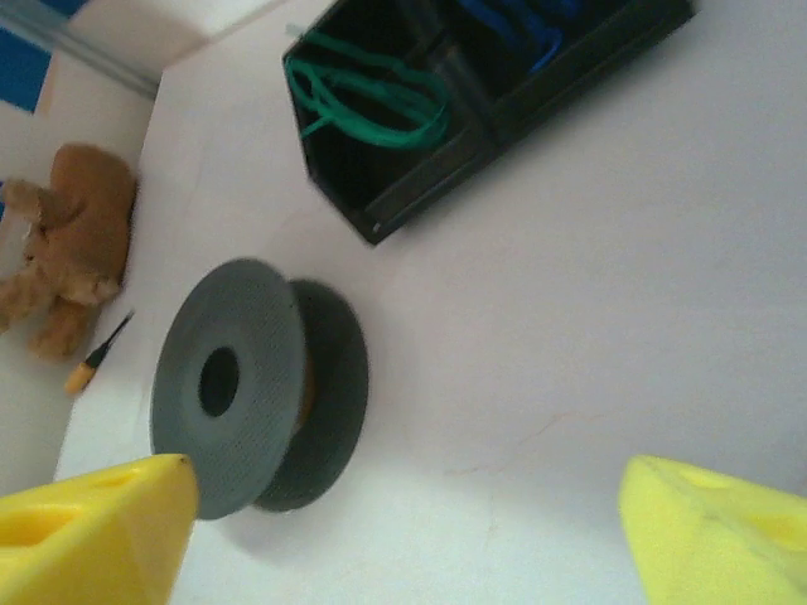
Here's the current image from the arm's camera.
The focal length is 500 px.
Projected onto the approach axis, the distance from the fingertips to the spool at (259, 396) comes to 8 in.
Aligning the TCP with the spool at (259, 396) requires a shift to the left.
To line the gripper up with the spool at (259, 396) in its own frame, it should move 4 in left and 6 in down.
